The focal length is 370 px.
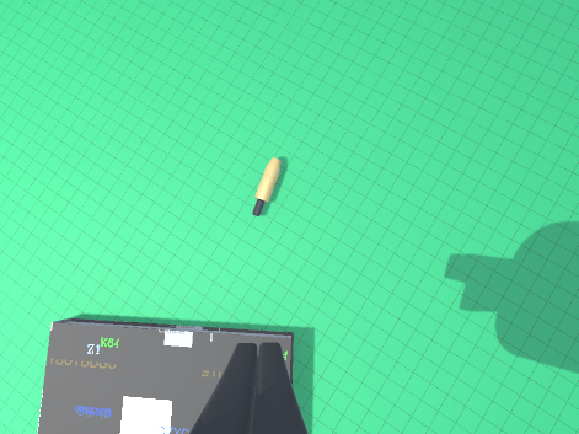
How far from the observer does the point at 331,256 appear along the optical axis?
9.57 inches

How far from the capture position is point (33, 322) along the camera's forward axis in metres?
0.26

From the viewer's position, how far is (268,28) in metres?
0.27

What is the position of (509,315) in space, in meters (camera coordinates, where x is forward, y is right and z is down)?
(0.229, 0.131, 0.058)

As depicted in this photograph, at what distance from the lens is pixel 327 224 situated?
24.5 centimetres

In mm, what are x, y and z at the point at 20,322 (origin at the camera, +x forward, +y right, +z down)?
(259, -188, 73)

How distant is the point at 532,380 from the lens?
0.22 metres

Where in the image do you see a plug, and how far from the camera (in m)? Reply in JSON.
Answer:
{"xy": [267, 185], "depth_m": 0.242}

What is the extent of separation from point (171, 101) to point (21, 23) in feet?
0.48

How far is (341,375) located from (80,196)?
0.22 meters

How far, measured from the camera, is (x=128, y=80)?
10.69 inches

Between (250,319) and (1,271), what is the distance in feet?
0.60

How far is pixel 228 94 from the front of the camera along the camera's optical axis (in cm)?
26.3

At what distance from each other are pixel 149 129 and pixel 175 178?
1.68 inches

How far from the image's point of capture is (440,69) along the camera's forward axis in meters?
0.25
